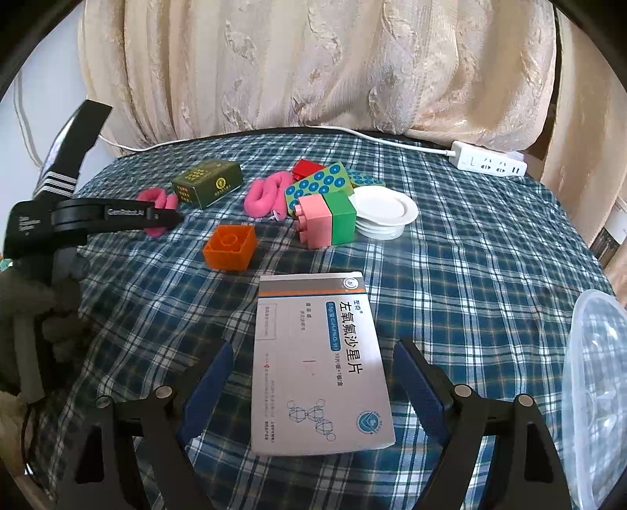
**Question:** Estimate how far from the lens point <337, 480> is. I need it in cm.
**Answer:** 8.6 centimeters from the camera.

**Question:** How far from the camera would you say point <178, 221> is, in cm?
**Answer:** Around 22.0 centimeters.

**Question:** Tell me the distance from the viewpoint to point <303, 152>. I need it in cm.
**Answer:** Point <303, 152> sits about 34.6 centimeters away.

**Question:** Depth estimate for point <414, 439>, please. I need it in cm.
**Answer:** Close to 9.7 centimeters.

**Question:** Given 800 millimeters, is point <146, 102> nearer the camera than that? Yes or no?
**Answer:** Yes.

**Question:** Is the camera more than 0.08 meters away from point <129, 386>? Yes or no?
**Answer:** Yes.

